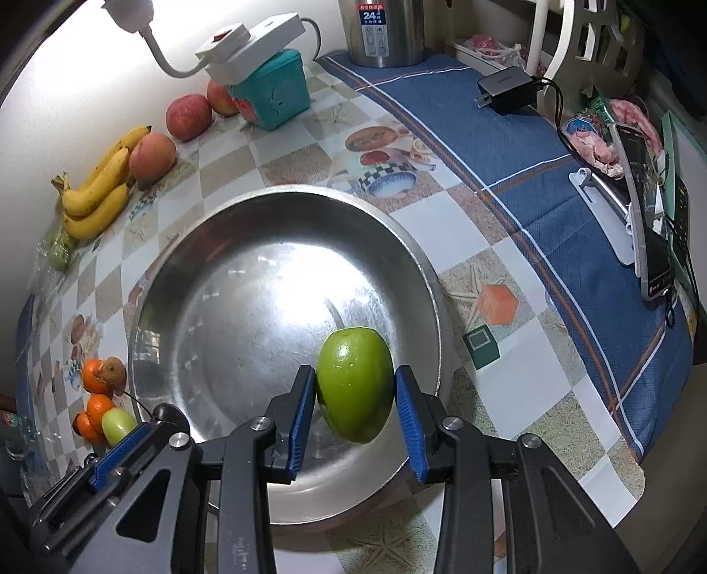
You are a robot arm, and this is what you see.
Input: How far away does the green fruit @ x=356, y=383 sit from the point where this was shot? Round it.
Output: 11 cm
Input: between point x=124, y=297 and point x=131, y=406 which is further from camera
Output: Point x=124, y=297
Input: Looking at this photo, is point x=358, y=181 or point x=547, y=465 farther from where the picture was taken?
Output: Point x=358, y=181
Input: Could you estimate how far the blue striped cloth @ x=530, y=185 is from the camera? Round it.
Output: 19 cm
